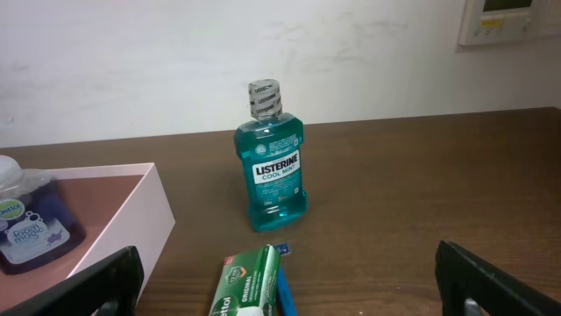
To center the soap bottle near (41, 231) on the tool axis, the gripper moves 10.4 in to the left and 5.2 in down.
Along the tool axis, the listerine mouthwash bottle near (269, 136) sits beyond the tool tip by 7.9 in.
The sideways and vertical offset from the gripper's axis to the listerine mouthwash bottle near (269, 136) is 0.4 in to the left and 1.2 in down.
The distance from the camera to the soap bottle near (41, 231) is 12.3 in.
